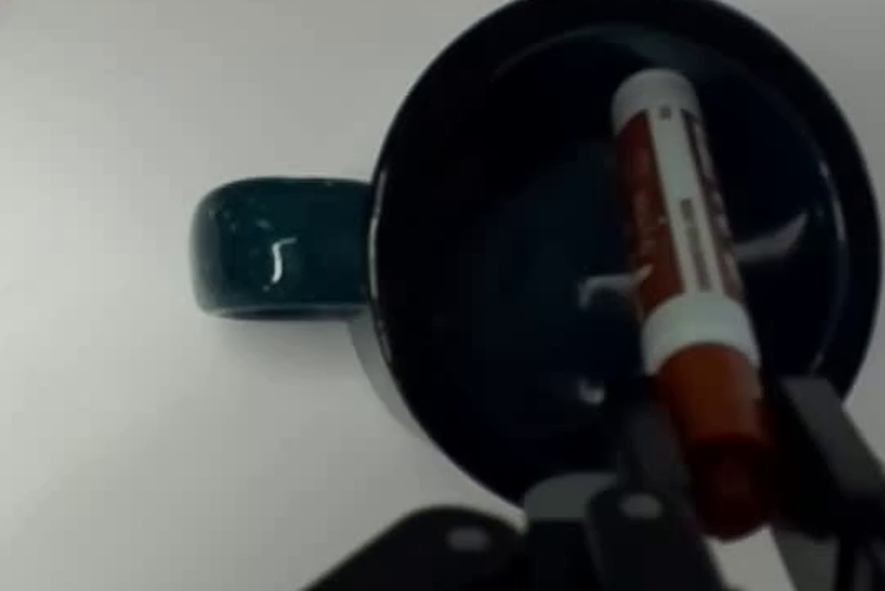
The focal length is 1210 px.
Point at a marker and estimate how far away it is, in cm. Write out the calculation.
Position in the image: (686, 270)
Edges: (640, 316), (742, 291)
Size in pixels = √((742 − 640)² + (316 − 291)²) = 105 px
True size ≈ 1.6 cm
Distance from the camera = focal length × true size ÷ size in pixels = 1210 × 1.6 ÷ 105 = 18.4 cm
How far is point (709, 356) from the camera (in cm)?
17.4
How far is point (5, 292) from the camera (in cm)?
28.9
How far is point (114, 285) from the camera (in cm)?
29.4
